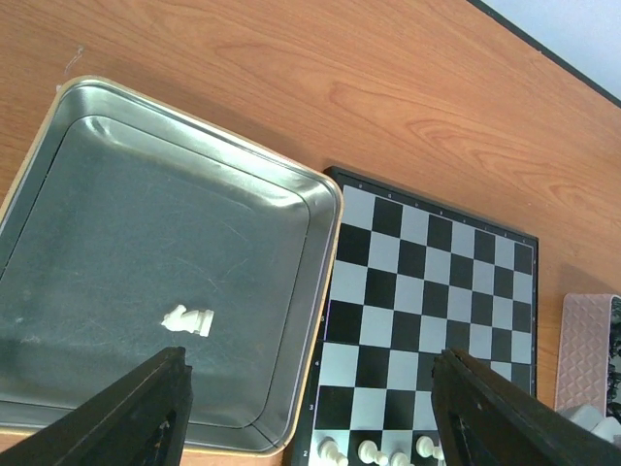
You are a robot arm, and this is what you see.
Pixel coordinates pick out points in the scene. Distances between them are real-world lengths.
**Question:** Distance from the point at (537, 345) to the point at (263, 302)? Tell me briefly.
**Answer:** roughly 315 millimeters

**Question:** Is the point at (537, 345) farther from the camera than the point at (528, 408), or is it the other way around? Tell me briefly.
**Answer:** Looks like the point at (537, 345).

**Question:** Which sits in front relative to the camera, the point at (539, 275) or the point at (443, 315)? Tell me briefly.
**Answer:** That would be the point at (443, 315).

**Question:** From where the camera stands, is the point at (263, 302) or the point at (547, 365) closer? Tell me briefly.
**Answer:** Closer: the point at (263, 302)

